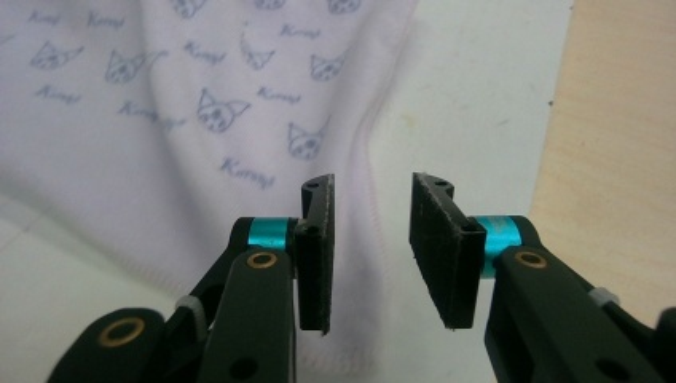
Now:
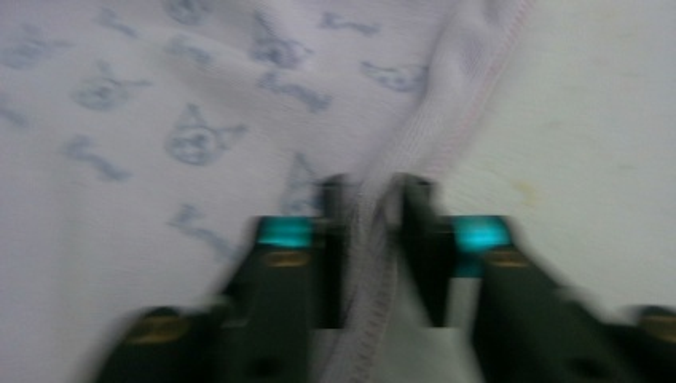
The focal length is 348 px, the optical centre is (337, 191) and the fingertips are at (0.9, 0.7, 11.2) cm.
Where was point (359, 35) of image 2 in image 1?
[306, 39]
